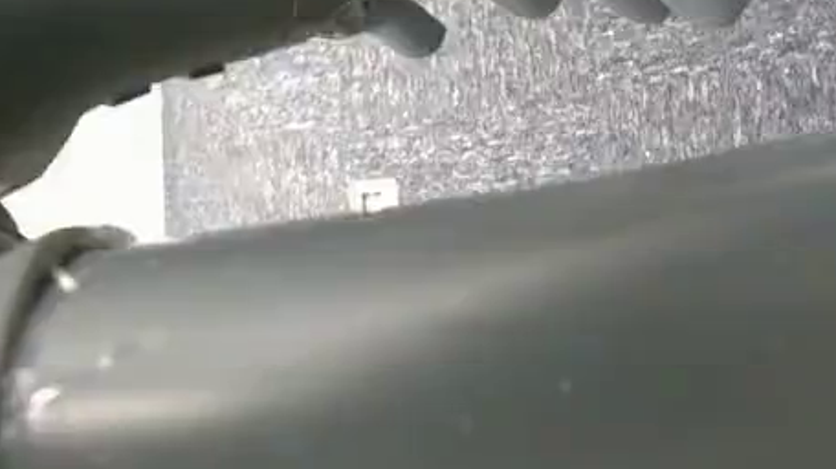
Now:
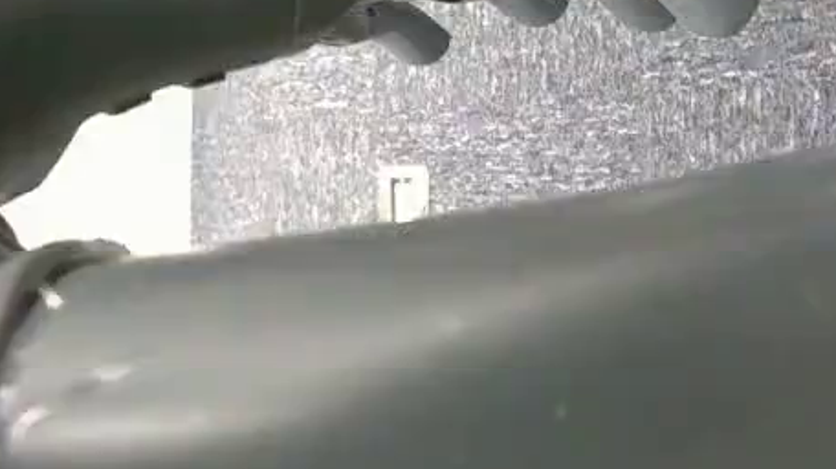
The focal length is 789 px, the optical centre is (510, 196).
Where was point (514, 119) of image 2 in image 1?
[477, 128]
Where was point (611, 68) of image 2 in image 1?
[566, 72]
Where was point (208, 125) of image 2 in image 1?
[179, 155]
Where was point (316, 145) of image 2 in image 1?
[287, 167]
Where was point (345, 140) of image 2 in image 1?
[315, 159]
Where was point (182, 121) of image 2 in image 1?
[154, 152]
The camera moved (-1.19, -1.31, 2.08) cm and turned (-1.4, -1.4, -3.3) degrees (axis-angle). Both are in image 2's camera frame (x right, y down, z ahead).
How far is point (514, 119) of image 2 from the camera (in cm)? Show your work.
In image 1: (477, 128)
Lens distortion: small
Without the rotation = (477, 128) rotated by (1.4, 1.4, 3.3) degrees = (501, 107)
Shift in x = 501 - 514 = -13 px
Pixels from centre = 501 - 510 = -9 px
Depth = (focal length · move right - pixels from centre · move ahead) / shift = (789 · (-1.19) - (-9) · 2.08) / (-13) = (-938.91 - (-18.72)) / (-13) = -920.19 / (-13) = 70.8 cm
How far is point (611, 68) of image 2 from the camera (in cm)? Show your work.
In image 1: (566, 72)
Lens distortion: small
Without the rotation = (566, 72) rotated by (1.4, 1.4, 3.3) degrees = (593, 56)
Shift in x = 593 - 611 = -18 px
Pixels from centre = 593 - 510 = 83 px
Depth = (focal length · move right - pixels from centre · move ahead) / shift = (789 · (-1.19) - 83 · 2.08) / (-18) = (-938.91 - 172.64) / (-18) = -1111.55 / (-18) = 61.8 cm
